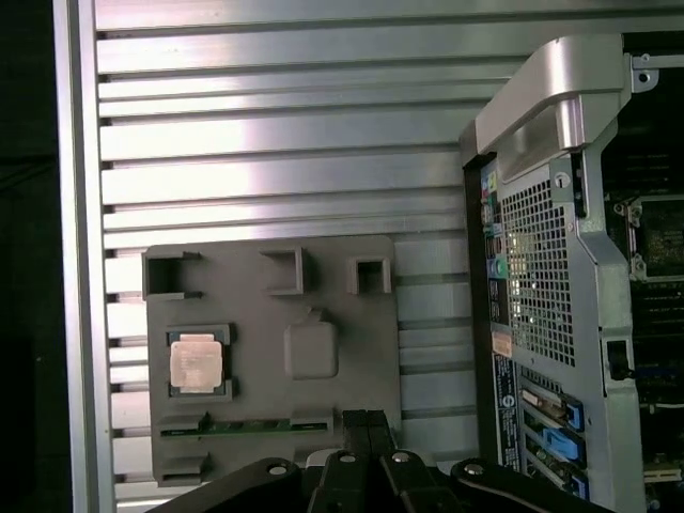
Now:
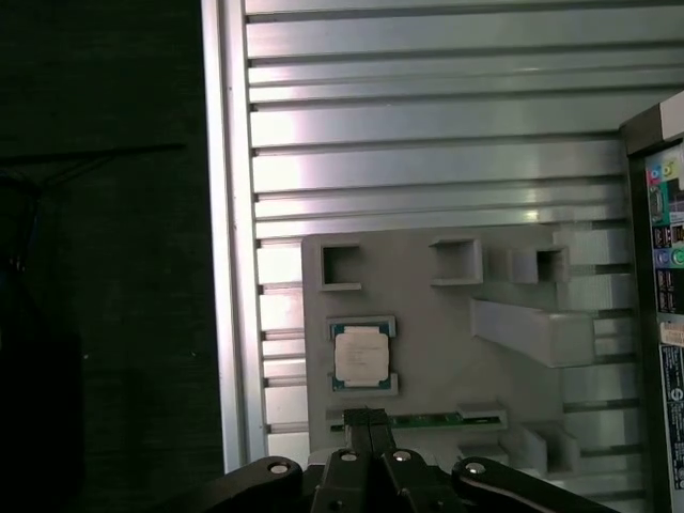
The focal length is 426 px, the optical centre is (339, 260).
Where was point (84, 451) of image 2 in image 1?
[35, 454]
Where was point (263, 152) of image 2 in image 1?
[116, 165]
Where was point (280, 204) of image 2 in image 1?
[129, 215]
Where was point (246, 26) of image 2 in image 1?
[97, 42]
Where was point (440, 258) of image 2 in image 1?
[278, 268]
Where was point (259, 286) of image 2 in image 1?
[107, 295]
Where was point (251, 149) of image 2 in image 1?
[102, 161]
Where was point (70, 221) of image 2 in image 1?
[23, 225]
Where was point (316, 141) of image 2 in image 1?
[164, 154]
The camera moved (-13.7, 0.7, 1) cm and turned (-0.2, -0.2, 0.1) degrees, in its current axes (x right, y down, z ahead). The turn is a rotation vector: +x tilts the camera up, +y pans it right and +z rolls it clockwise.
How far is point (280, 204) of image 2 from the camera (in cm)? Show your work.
In image 1: (129, 215)
Lens distortion: small
With the camera's turn undone = (129, 215) rotated by (0.2, 0.2, -0.1) degrees = (131, 214)
Shift in x = 131 - 280 = -149 px
Pixels from centre = 131 - 339 = -208 px
Depth = (focal length · move right - pixels from centre · move ahead) / shift = (426 · (-13.7) - (-208) · 1) / (-149) = (-5836.2 - (-208)) / (-149) = -5628.2 / (-149) = 37.8 cm
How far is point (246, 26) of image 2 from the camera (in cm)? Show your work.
In image 1: (97, 42)
Lens distortion: small
With the camera's turn undone = (97, 42) rotated by (0.2, 0.2, -0.1) degrees = (98, 41)
Shift in x = 98 - 246 = -148 px
Pixels from centre = 98 - 339 = -241 px
Depth = (focal length · move right - pixels from centre · move ahead) / shift = (426 · (-13.7) - (-241) · 1) / (-148) = (-5836.2 - (-241)) / (-148) = -5595.2 / (-148) = 37.8 cm
